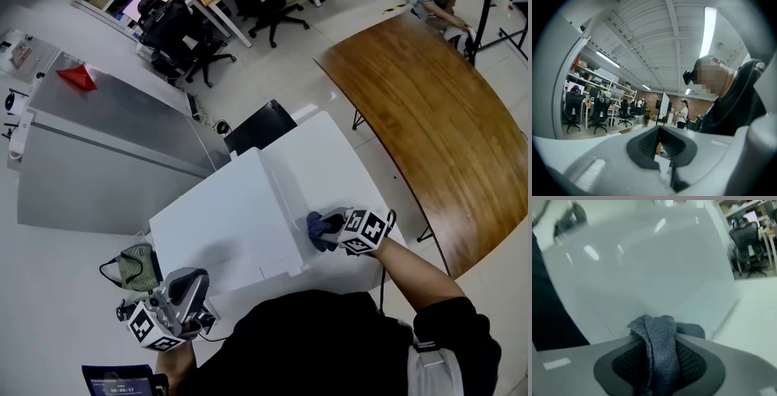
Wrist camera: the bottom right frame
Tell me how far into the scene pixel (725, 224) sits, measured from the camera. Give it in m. 1.293m
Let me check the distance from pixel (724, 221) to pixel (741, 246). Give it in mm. 892mm
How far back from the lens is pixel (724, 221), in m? 1.271m
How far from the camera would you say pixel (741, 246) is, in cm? 93.5cm
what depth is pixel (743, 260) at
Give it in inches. 40.2in
